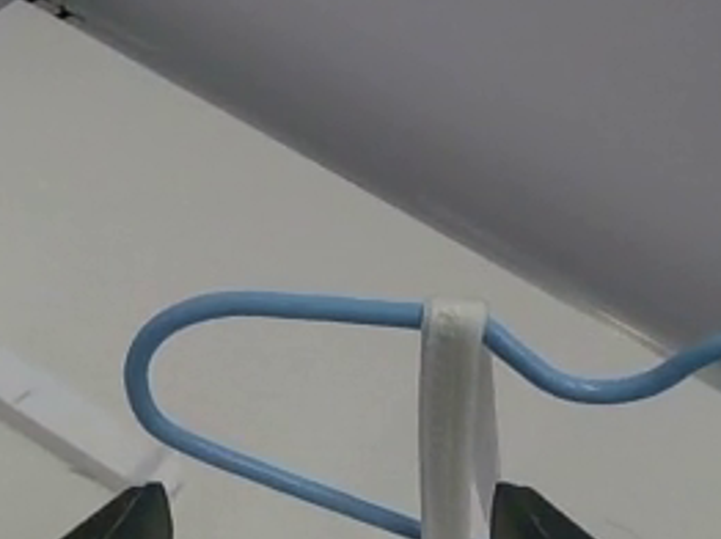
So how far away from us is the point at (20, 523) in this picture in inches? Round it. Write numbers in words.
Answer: twenty-two inches
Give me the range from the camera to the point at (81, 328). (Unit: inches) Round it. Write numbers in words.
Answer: twenty-five inches
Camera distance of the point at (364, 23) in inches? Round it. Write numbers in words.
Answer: thirty inches
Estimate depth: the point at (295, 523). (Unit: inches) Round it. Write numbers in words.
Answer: twenty-three inches
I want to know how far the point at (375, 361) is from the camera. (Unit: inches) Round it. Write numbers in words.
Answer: twenty-six inches
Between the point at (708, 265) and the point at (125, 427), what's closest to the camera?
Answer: the point at (125, 427)
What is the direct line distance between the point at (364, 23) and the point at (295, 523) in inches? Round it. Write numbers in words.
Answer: fourteen inches
